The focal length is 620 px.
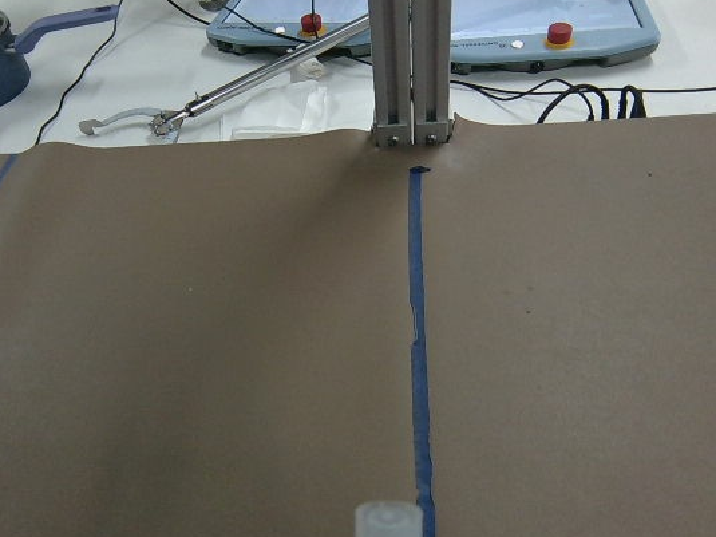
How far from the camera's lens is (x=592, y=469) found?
346 mm

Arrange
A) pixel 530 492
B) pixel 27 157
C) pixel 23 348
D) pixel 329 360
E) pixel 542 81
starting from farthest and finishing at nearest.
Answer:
1. pixel 542 81
2. pixel 27 157
3. pixel 23 348
4. pixel 329 360
5. pixel 530 492

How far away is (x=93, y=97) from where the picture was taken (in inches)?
34.52

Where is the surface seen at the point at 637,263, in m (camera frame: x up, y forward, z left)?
(0.004, 0.443, -0.196)

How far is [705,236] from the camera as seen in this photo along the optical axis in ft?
1.491

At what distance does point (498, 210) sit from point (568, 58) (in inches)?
15.34

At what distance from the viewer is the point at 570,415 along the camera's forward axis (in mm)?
368

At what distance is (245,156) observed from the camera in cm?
57.1

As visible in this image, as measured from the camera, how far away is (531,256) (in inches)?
17.96

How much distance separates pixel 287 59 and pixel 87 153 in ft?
1.044

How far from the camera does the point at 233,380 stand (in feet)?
1.329

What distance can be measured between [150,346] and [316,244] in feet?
0.478

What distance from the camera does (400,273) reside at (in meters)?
0.456

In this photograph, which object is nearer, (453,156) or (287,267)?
(287,267)

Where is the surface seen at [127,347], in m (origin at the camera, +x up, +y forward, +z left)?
(-0.056, 0.432, 0.163)

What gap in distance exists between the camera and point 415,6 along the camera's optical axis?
45.8 cm

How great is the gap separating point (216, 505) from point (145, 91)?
0.687 m

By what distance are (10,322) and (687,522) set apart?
46.1 centimetres

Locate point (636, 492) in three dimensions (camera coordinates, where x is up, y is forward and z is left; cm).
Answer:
(-11.9, 33.5, -14.8)

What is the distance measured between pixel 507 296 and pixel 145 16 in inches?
34.52

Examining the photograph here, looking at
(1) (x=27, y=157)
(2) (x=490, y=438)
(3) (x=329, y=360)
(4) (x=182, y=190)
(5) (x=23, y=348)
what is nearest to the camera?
(2) (x=490, y=438)

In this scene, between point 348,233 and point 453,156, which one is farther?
point 453,156

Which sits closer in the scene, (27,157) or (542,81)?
(27,157)
